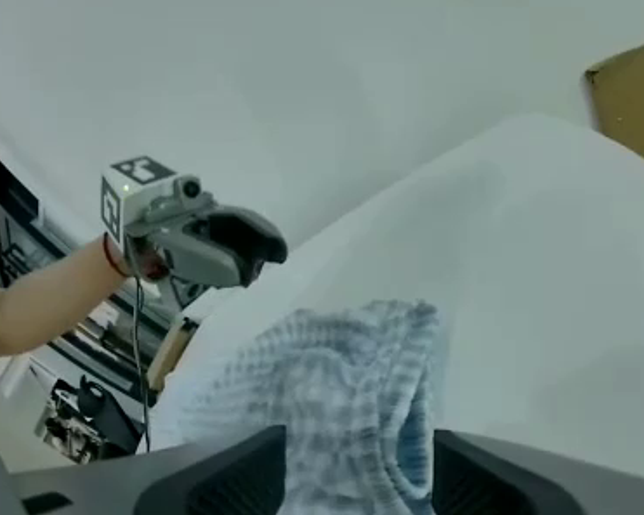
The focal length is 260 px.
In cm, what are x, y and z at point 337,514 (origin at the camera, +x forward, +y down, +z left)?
(11.1, 15.1, -0.5)

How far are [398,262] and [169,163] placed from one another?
69.1 centimetres

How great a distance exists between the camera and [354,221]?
1.553ft

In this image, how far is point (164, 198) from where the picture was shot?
9.74 inches

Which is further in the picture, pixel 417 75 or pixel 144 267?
pixel 417 75

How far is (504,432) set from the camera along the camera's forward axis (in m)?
0.09

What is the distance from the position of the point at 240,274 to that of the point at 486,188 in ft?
0.83

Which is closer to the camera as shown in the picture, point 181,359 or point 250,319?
point 250,319

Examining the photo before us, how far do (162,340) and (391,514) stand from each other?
2.10 m

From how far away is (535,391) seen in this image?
0.297 feet

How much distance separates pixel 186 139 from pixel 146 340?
2.02 meters

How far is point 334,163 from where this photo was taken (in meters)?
0.61

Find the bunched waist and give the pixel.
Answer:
(337, 389)

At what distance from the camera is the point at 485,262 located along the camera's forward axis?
177 millimetres

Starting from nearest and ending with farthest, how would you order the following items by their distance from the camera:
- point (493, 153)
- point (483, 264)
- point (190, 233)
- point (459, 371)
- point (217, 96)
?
point (459, 371)
point (483, 264)
point (190, 233)
point (493, 153)
point (217, 96)

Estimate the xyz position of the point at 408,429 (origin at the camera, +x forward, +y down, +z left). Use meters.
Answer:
(0.123, 0.097, -0.048)

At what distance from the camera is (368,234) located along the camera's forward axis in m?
0.38

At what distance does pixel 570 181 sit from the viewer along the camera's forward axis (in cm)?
16.2
